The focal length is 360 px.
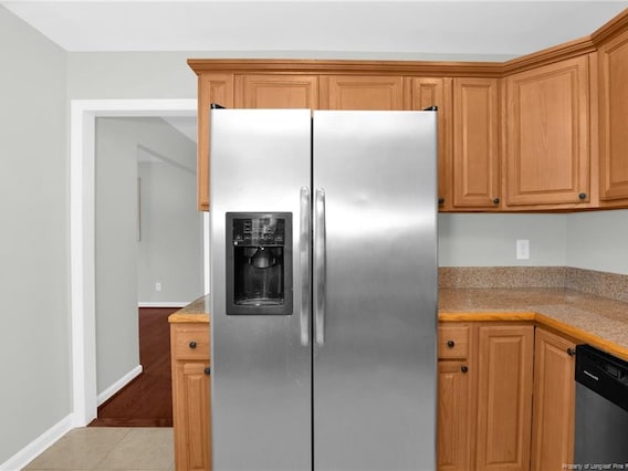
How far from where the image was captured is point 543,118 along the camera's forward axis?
1848 mm

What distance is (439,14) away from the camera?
1924 mm

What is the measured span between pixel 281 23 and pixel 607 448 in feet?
7.97

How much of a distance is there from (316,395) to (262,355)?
30cm

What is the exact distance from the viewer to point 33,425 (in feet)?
6.94

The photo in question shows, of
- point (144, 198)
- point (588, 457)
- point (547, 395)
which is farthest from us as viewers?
point (144, 198)

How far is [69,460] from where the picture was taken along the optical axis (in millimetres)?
2088

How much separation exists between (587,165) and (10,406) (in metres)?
3.24

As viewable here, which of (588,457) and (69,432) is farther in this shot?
(69,432)

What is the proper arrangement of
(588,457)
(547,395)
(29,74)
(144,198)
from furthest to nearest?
(144,198)
(29,74)
(547,395)
(588,457)

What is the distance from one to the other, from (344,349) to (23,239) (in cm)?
188

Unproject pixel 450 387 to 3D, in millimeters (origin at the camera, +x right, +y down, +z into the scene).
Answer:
(656, 729, 1689)

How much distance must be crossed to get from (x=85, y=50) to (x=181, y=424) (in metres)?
2.37

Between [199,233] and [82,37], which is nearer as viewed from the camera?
[82,37]

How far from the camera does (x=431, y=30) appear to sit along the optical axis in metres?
2.07

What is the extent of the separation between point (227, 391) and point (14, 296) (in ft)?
4.41

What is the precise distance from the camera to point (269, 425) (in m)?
1.60

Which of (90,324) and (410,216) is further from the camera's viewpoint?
(90,324)

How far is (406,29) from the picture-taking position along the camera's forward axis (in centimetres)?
207

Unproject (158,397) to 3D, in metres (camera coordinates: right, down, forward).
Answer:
(-1.23, 1.28, 2.88)

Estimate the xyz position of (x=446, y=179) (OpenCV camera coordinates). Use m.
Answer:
(0.75, -0.32, 1.99)

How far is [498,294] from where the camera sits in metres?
2.07

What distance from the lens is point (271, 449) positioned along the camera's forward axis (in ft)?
5.24
